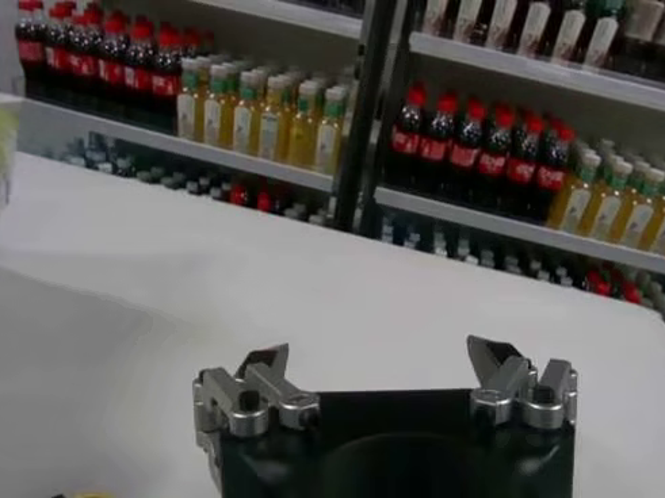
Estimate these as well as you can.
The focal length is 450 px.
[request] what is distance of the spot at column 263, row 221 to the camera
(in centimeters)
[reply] Approx. 62.0 cm
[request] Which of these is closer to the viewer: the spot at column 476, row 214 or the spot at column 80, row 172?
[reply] The spot at column 80, row 172
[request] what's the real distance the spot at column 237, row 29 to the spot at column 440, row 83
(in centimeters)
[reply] Approx. 62.7 cm
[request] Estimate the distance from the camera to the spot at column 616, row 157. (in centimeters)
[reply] Approx. 103.0 cm
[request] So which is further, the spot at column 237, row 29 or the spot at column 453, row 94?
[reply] The spot at column 237, row 29
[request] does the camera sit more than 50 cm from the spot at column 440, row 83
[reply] Yes
